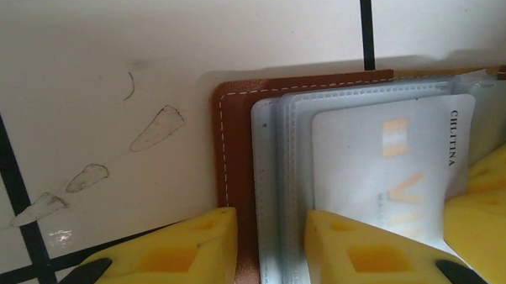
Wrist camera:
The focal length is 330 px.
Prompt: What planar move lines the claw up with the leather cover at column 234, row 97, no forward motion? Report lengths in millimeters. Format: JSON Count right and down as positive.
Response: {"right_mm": -10, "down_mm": -34}

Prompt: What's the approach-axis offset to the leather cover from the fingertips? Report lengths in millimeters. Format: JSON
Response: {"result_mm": 12}

